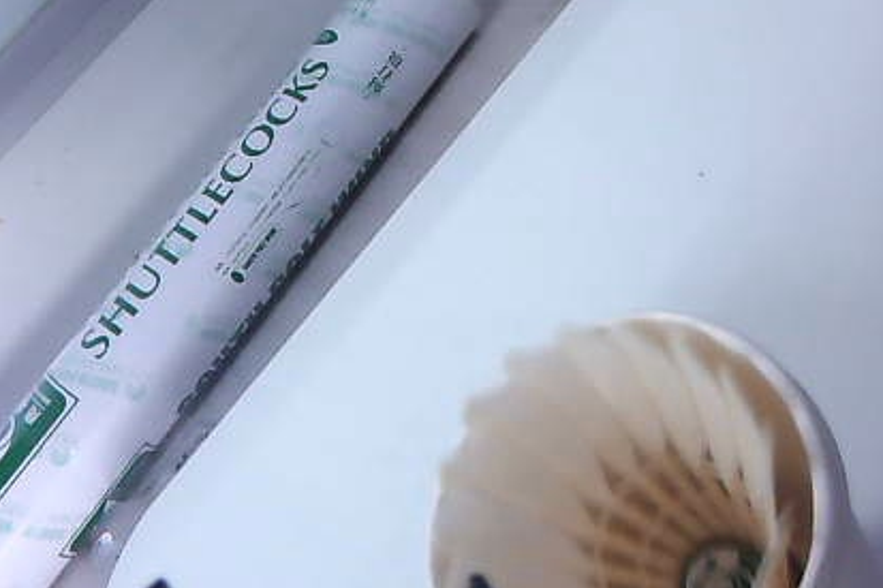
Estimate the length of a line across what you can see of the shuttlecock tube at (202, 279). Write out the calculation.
Real size ≈ 6.8 cm
Edge pixels: (155, 242), (258, 322)
Size in pixels = √((258 - 155)² + (322 - 242)²) = 130 px
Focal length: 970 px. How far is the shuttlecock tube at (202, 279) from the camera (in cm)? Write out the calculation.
Distance from the camera = focal length · real size / size in pixels = 970 · 6.8 / 130 = 50.7 cm
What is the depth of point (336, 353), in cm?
38.2
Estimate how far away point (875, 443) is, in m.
0.242
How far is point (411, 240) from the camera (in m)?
0.397
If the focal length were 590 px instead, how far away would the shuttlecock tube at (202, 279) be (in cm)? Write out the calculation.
Distance from the camera = focal length · real size / size in pixels = 590 · 6.8 / 130 = 30.9 cm
